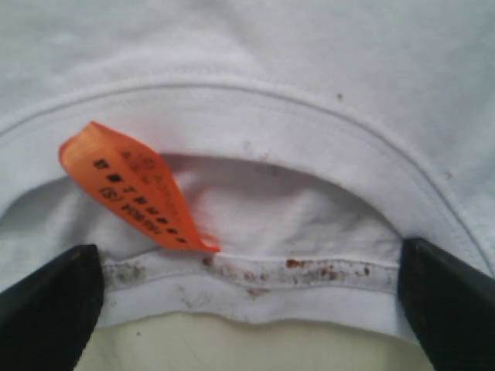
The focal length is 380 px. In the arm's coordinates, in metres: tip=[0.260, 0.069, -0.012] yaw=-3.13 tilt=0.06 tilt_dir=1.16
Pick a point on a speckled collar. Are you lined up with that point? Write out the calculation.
Speckled collar: at (255, 270)
Going straight down, the gripper lands at: (251, 269)
Gap right in the image ≈ 0.001 m
Gap up in the image ≈ 0.000 m
Image right, in the arm's axes = (cos(yaw), sin(yaw)) = (cos(-3.13), sin(-3.13)) = (-1.000, -0.012)
Image up, in the arm's axes = (-sin(yaw), cos(yaw)) = (0.012, -1.000)
Move = gap right × image right + gap up × image up = 0.001 × (-1.000, -0.012) + 0.000 × (0.012, -1.000) = (-0.001, 0.000) m
Target = tip + move = (0.260, 0.069) + (-0.001, 0.000) = (0.259, 0.069) m
Distance to move = √((-0.001)² + 0.000²) = 0.001 m
Lined up (within 0.02 m)? 0.001 < 0.02, so yes
